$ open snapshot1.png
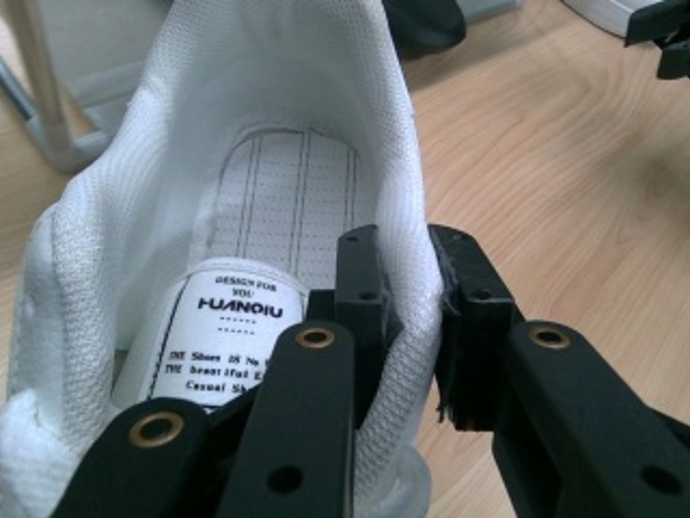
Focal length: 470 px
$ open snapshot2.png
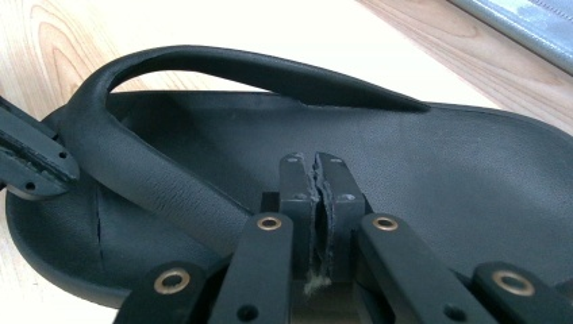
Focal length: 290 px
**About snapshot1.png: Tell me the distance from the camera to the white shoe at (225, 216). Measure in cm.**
The camera is separated from the white shoe at (225, 216) by 17.1 centimetres.

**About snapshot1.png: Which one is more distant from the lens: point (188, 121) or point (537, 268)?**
Measured from the camera, the farther of point (188, 121) and point (537, 268) is point (537, 268).

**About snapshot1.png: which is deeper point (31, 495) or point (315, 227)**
Depth comparison of point (31, 495) and point (315, 227): the farther is point (315, 227).

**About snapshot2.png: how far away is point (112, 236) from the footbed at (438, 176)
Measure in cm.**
From the footbed at (438, 176) to point (112, 236) it is 15.3 centimetres.

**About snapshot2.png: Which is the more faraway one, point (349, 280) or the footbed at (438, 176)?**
As for point (349, 280) and the footbed at (438, 176), the farther away is the footbed at (438, 176).

